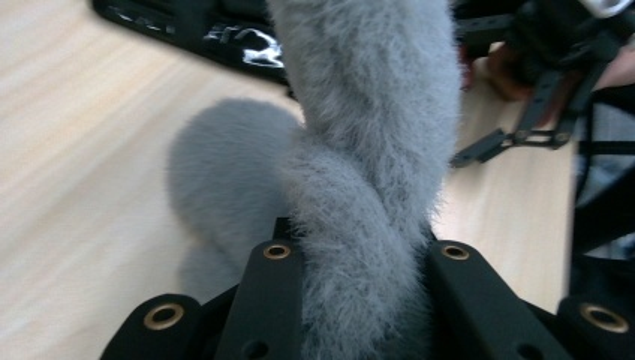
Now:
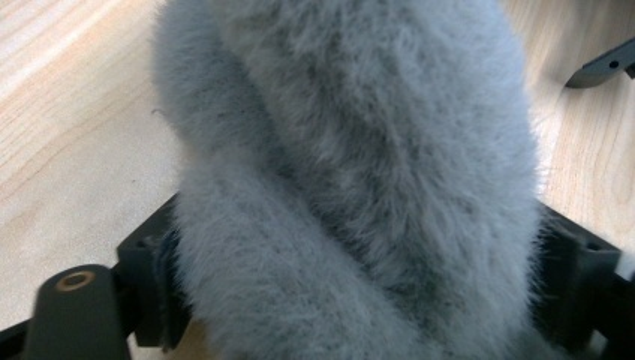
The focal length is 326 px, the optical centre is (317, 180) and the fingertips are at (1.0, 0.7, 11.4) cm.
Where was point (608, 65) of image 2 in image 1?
[463, 157]
